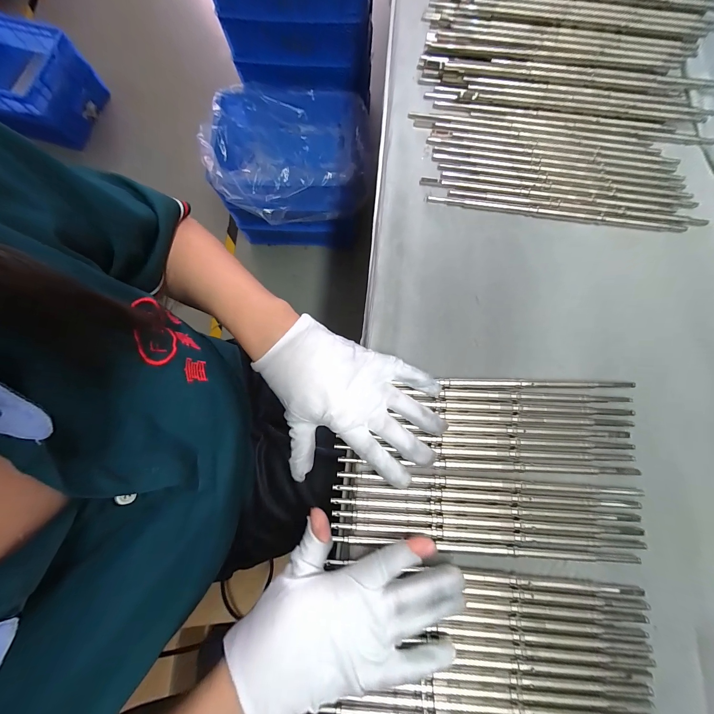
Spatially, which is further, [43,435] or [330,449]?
[330,449]

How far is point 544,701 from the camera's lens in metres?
0.237

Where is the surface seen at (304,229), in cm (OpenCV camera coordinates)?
(-17.5, -42.8, 101.9)

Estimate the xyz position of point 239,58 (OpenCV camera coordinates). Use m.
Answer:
(-0.345, -0.872, 0.891)

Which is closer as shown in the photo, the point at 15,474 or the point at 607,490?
the point at 15,474

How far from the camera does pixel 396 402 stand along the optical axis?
0.856 ft

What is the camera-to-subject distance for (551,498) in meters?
0.265

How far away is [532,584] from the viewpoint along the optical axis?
0.252 m

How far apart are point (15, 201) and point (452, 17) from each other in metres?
0.451

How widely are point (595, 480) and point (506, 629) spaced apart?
144 millimetres

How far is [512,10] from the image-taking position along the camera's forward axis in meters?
0.322

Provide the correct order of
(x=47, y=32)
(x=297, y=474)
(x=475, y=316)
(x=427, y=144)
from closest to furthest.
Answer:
1. (x=297, y=474)
2. (x=475, y=316)
3. (x=427, y=144)
4. (x=47, y=32)

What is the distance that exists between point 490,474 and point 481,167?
308 mm

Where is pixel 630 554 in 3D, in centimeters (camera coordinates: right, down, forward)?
(23.0, 16.7, 25.7)

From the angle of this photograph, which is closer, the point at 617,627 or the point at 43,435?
the point at 43,435

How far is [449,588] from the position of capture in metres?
0.232

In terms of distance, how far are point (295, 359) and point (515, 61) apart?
0.394 meters

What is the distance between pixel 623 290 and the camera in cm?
30.0

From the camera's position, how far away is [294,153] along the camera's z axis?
0.925 meters

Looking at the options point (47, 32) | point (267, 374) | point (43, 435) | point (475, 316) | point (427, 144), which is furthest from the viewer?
point (47, 32)

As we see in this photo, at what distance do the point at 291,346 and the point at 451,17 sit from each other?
418 mm

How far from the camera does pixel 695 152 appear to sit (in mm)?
324

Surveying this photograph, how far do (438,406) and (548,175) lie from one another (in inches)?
10.50
